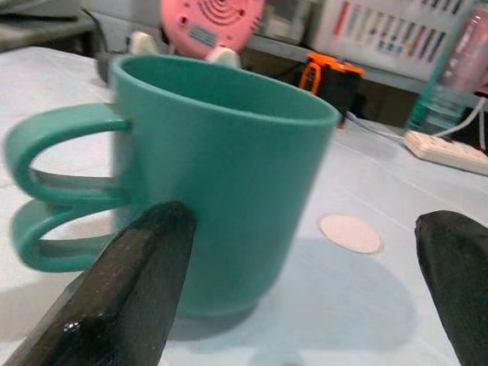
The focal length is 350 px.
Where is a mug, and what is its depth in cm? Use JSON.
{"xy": [226, 169], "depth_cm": 10.1}
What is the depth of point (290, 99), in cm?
16.6
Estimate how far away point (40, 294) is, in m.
0.135
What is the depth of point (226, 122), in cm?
9.5
